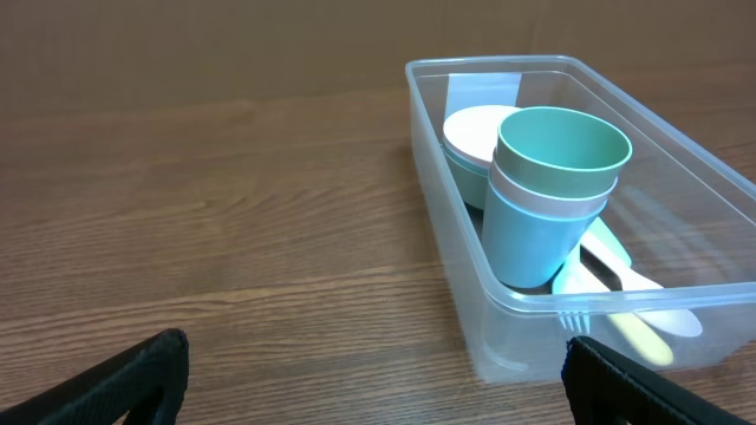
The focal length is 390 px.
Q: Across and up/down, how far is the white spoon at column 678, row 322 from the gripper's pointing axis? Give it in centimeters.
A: right 15.0, down 6.0
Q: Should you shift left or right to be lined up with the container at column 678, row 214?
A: right
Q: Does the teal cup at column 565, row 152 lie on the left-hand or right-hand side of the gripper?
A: right
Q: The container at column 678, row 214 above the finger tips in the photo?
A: yes
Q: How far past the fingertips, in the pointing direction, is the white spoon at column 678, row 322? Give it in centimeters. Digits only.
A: 7.6
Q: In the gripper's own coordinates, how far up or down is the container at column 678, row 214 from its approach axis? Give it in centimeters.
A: down 5.5
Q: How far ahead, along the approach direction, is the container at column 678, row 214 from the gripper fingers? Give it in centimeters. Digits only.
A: 18.9
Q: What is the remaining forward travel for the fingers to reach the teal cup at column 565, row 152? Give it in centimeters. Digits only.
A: 18.6
